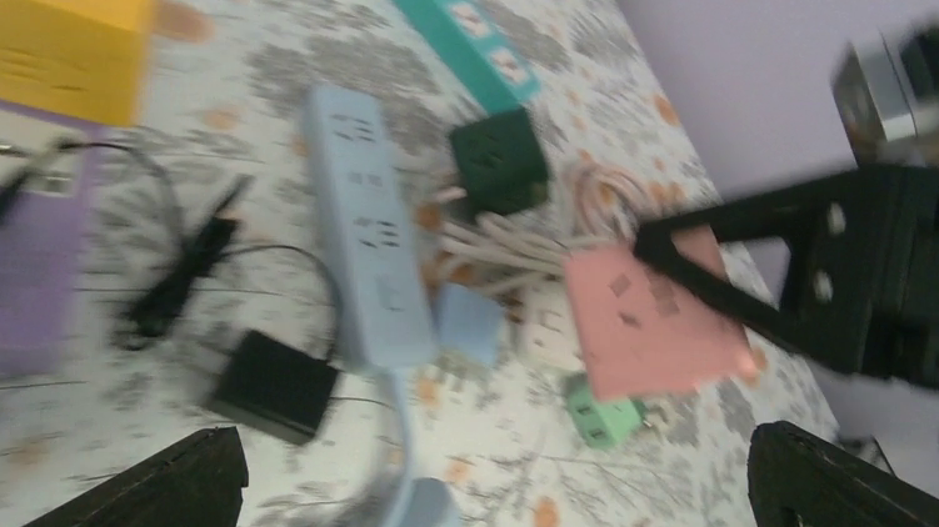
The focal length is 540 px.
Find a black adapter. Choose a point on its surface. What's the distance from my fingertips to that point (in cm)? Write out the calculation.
Where the fingertips would meet: pixel (492, 456), depth ~ 9.5 cm
Black adapter: pixel (271, 396), depth ~ 23.2 cm
Ahead = object depth - fingertip depth = 23.2 - 9.5 = 13.7 cm
Right of the fingertips ~ -9.2 cm
Down from the fingertips ~ 2.4 cm
Straight-line distance = sqrt(ahead**2 + right**2 + down**2) = sqrt(13.7**2 + (-9.2)**2 + 2.4**2) = 16.7 cm
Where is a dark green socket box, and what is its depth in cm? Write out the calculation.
Pixel: (504, 171)
Edge pixels: (484, 118), (516, 212)
Size in the image = sqrt((516 - 484)**2 + (212 - 118)**2) = 99 px
True size ~ 6.5 cm
Distance from the camera = focal length * true size / size in the image = 540 * 6.5 / 99 = 35.5 cm
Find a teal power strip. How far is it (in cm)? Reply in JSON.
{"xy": [441, 9], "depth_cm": 43.0}
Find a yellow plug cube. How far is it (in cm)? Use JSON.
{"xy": [50, 19], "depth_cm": 18.2}
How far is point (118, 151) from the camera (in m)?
0.261
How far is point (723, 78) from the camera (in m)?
0.716
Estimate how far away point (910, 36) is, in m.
0.185
